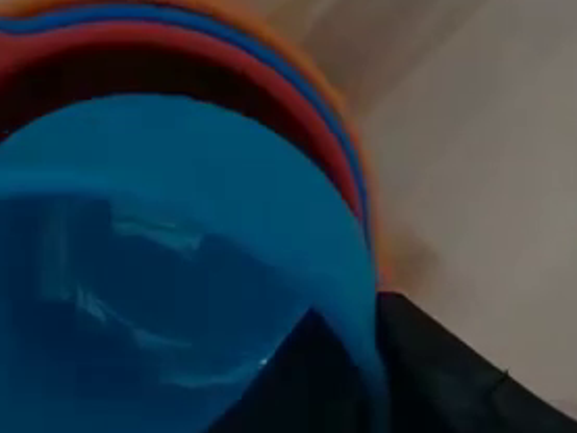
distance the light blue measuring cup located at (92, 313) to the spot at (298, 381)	73 mm
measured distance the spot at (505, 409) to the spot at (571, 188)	126 mm
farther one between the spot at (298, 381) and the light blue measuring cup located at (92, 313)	the light blue measuring cup located at (92, 313)
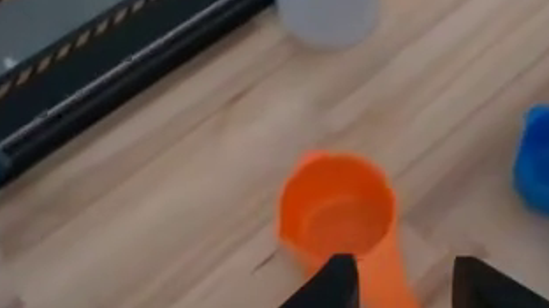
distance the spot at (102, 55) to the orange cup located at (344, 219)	1443 mm
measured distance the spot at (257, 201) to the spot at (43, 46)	1517 mm
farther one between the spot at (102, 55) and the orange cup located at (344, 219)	the spot at (102, 55)
